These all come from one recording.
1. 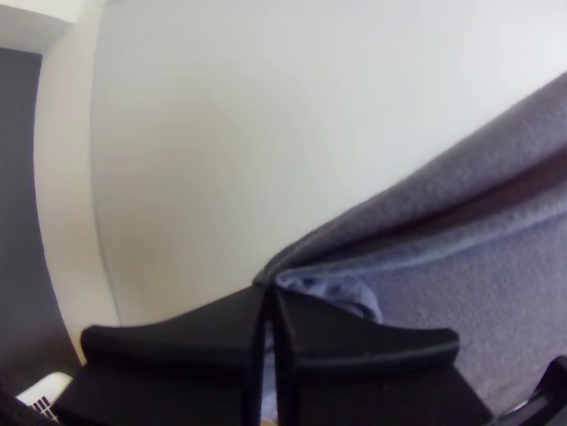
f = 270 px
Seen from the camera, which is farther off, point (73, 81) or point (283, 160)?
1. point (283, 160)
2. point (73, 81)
2
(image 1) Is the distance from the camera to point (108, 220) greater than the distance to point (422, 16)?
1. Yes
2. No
1
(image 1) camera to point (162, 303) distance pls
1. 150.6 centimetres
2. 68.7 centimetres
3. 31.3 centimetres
2
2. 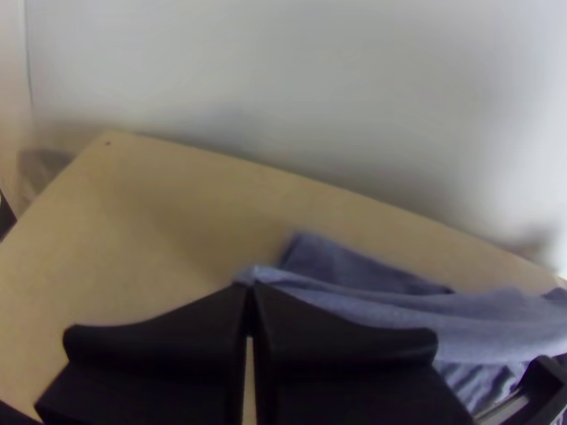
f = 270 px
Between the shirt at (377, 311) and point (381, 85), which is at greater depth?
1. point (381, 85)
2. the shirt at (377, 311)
1
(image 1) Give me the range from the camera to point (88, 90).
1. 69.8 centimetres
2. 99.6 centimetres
1
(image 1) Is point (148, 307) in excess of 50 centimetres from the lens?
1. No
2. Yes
2
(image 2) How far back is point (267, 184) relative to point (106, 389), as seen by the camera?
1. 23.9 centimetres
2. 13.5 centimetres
1
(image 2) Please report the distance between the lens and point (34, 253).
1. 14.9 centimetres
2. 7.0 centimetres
1
